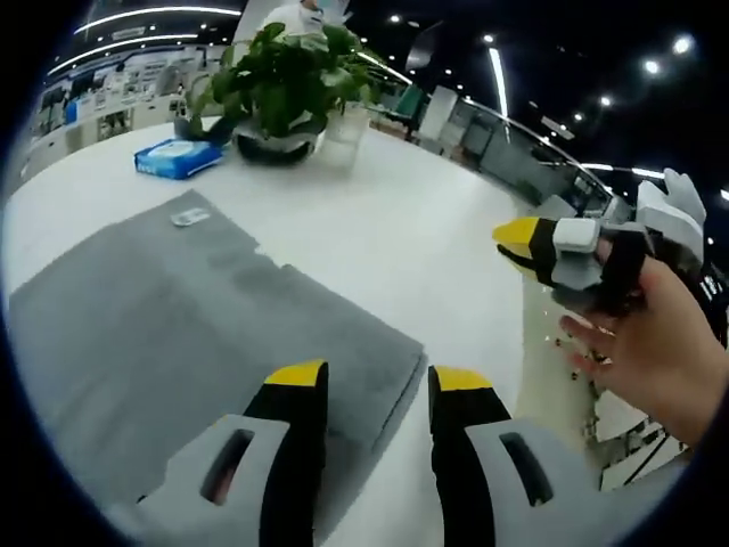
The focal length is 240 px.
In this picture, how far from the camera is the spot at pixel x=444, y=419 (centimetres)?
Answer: 6.8 cm
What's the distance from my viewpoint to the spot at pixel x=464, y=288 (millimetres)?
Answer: 292 mm
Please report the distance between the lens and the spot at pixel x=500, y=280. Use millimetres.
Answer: 344 mm
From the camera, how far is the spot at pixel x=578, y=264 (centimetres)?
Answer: 11.2 cm
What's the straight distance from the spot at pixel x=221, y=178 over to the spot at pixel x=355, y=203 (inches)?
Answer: 9.1 in
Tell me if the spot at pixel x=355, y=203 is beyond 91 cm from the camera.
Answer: no
